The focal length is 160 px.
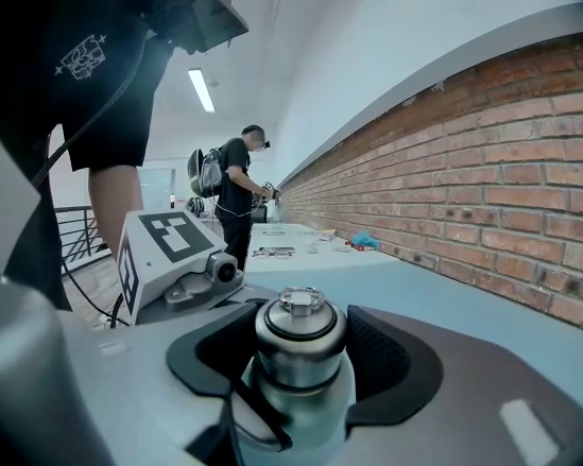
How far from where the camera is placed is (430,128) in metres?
0.391

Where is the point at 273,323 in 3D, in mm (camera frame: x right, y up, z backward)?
(-9, -45, -73)

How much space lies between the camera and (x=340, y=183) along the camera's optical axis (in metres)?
1.070

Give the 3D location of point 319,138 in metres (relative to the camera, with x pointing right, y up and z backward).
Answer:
(0.197, 0.707, -1.082)

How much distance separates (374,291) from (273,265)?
0.318 m

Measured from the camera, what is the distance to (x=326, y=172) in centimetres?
128.8

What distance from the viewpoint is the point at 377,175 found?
70.1 centimetres

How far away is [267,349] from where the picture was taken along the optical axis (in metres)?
0.069

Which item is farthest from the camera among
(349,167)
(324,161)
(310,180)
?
(310,180)

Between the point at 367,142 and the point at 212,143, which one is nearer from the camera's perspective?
the point at 367,142

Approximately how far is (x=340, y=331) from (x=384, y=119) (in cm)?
90.2

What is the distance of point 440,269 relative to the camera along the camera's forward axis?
1.302ft

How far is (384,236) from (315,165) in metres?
1.103

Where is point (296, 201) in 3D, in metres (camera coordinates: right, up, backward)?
(0.073, 0.458, -2.267)

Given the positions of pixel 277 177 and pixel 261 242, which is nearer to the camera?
pixel 261 242

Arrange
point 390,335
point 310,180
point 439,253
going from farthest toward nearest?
point 310,180
point 439,253
point 390,335

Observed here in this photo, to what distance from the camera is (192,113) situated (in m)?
3.138

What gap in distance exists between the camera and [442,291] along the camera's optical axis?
0.303 m

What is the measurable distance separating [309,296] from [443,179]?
0.605 meters

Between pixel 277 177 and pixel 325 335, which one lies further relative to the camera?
pixel 277 177

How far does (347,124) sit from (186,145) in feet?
13.653

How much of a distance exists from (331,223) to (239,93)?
327.1cm

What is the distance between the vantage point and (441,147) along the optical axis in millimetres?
367
